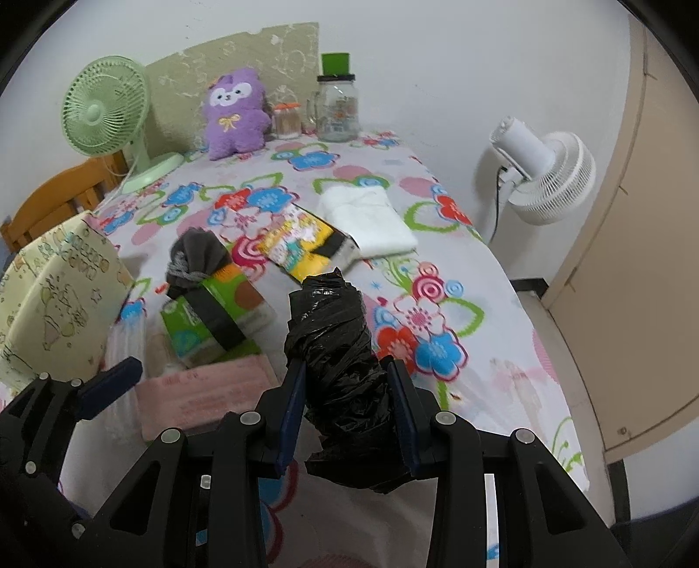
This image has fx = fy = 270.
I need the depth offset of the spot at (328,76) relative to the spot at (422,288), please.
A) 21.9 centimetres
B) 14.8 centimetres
B)
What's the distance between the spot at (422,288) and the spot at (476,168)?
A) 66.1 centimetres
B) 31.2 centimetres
A)
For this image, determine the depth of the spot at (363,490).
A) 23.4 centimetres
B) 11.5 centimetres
B)
